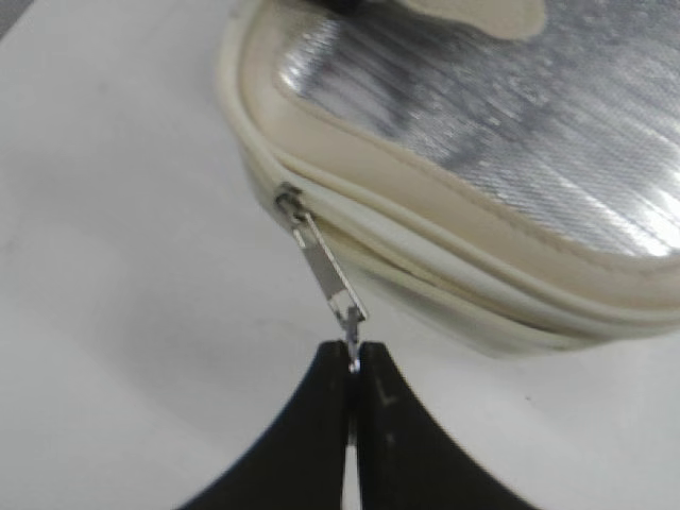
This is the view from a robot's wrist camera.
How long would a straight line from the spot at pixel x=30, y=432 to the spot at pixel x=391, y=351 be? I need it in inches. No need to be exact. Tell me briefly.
About 7 in, straight-line.
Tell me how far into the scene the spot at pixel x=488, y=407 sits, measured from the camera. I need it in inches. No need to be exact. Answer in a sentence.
It's roughly 9 in from the lens.
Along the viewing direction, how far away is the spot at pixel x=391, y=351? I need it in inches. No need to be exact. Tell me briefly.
Roughly 9 in from the viewpoint.
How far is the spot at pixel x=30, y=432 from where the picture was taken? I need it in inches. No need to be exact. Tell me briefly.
About 10 in from the camera.
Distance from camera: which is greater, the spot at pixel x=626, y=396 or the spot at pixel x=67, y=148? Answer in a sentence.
The more distant is the spot at pixel x=67, y=148.
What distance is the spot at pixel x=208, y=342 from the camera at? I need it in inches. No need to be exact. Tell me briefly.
Around 10 in.
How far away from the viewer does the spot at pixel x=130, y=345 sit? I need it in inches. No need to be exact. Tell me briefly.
10 in.
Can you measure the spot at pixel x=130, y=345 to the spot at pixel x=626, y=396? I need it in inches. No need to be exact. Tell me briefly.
Looks like 9 in.
